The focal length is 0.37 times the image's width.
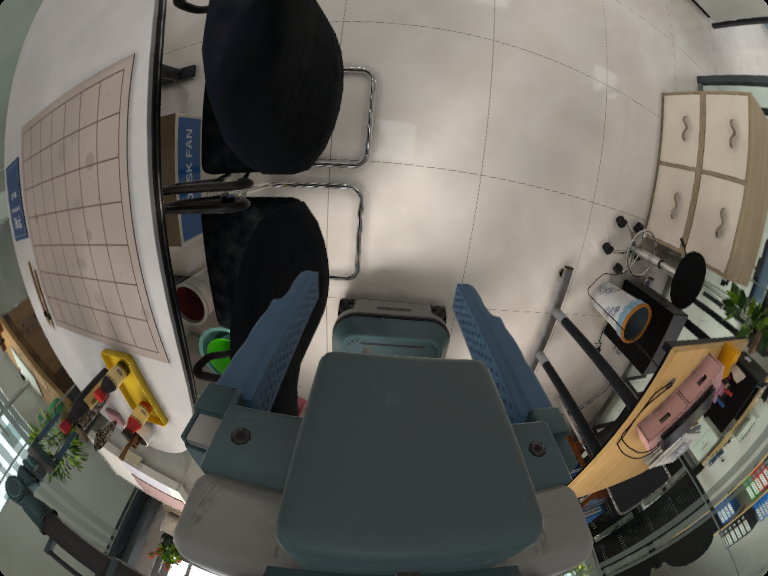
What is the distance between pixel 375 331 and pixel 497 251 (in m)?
0.628

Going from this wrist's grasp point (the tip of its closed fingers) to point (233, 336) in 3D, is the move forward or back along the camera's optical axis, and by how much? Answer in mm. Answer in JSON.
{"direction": "forward", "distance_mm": 81}

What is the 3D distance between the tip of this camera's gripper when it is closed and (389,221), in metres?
1.005

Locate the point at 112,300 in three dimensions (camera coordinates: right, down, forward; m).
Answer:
(-0.572, 0.026, 0.414)

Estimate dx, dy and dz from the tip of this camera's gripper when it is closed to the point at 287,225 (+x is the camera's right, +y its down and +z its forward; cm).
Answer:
(-18.9, -12.2, 35.8)

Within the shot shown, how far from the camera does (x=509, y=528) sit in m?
0.022

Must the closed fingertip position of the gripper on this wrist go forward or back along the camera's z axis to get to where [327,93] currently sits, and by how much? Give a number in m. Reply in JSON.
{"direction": "forward", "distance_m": 0.277}

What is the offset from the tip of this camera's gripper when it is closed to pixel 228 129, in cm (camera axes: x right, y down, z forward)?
(-11.8, -11.9, 0.1)

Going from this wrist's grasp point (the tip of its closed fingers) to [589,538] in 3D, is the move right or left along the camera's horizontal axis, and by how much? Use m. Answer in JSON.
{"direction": "right", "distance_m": 0.038}

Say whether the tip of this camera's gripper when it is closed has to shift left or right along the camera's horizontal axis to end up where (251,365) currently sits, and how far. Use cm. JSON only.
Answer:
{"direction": "left", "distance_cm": 4.6}

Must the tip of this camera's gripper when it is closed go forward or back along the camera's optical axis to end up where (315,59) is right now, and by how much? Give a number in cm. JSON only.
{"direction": "forward", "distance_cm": 16.3}

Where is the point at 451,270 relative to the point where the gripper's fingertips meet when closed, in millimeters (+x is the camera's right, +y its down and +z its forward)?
(291, -77, 1056)

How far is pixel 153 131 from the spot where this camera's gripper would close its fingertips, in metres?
0.463

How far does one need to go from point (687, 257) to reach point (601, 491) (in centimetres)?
167.2

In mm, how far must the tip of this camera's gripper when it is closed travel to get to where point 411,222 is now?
1010

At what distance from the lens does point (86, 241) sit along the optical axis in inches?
14.04

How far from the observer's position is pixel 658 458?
26.32 inches

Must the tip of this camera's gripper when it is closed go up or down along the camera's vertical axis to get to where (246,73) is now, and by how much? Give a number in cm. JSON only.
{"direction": "up", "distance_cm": 12.8}

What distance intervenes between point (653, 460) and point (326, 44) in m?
1.790

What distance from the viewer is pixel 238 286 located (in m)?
0.306
